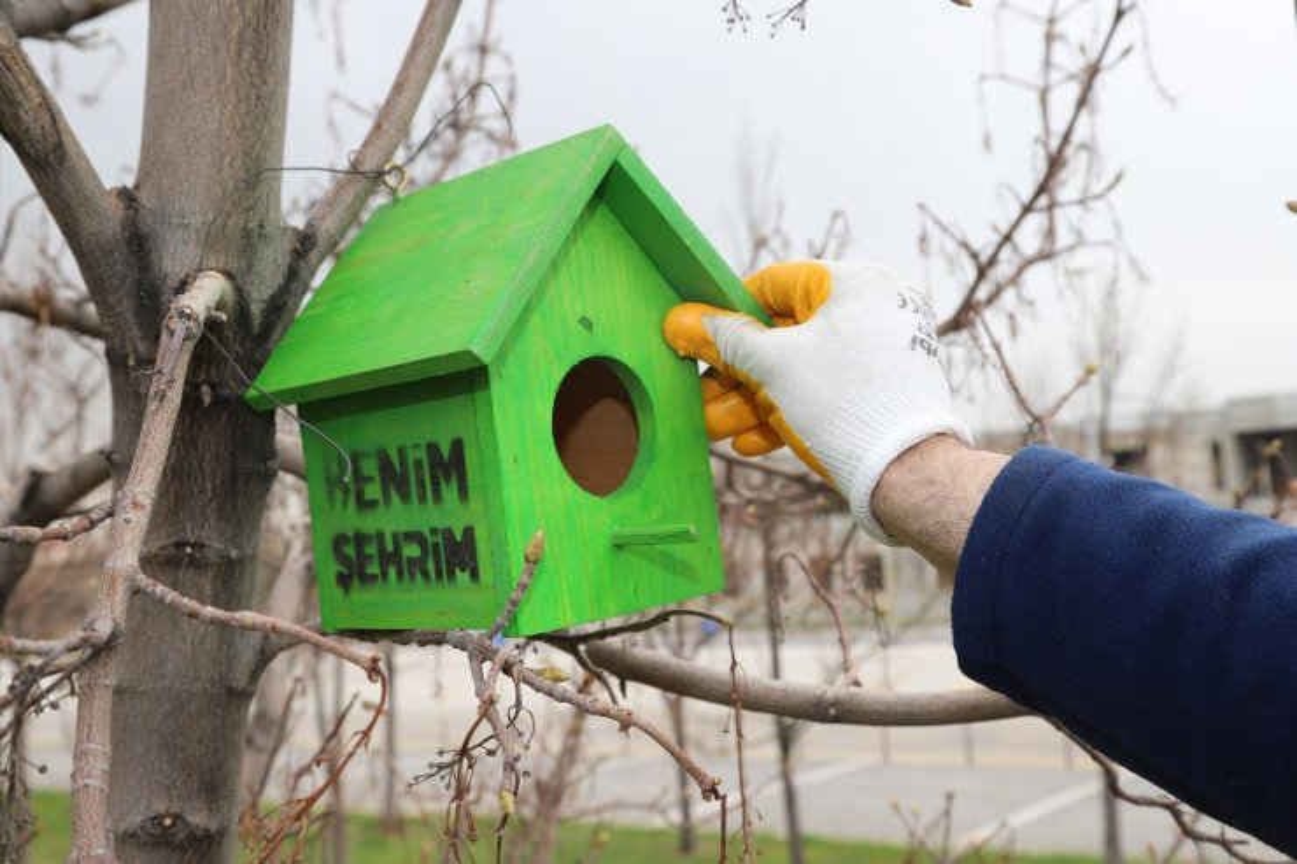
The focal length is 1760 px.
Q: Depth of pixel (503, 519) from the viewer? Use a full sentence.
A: Pixel (503, 519) sits 75 cm from the camera.
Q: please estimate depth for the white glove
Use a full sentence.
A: Measured from the camera, the white glove is 79 cm away.
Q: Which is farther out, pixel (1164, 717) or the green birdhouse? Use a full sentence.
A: Comparing pixel (1164, 717) with the green birdhouse, the object at greater depth is the green birdhouse.
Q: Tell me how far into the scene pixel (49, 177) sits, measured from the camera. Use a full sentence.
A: The range from the camera to pixel (49, 177) is 71 cm.
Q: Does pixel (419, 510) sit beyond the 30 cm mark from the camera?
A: yes
